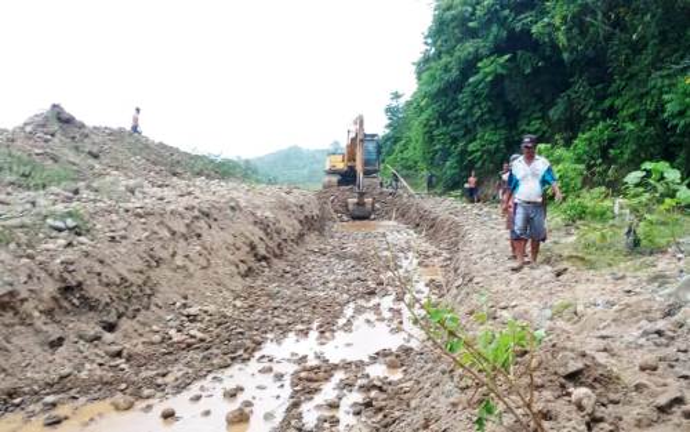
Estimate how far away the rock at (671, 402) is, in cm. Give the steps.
Endpoints: (654, 407), (683, 392)
Real size: about 16.0 cm
Apparent size = sqrt((683 - 654)^2 + (407 - 392)^2) = 33 px
Focal length: about 560 px
Distance = focal length * real size / apparent size = 560 * 16.0 / 33 = 271.5 cm
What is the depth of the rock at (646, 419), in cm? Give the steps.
Endpoints: (634, 421), (658, 415)
Real size: about 12.2 cm
Apparent size = sqrt((658 - 634)^2 + (421 - 415)^2) = 25 px
Distance = focal length * real size / apparent size = 560 * 12.2 / 25 = 273.3 cm
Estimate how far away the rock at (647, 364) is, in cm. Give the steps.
Endpoints: (638, 364), (658, 364)
Real size: about 11.7 cm
Apparent size = 658 - 638 = 20 px
Distance = focal length * real size / apparent size = 560 * 11.7 / 20 = 327.6 cm
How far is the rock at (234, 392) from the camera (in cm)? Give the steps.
Endpoints: (223, 395), (244, 388)
Real size: about 19.8 cm
Apparent size = sqrt((244 - 223)^2 + (395 - 388)^2) = 22 px
Distance = focal length * real size / apparent size = 560 * 19.8 / 22 = 504.0 cm
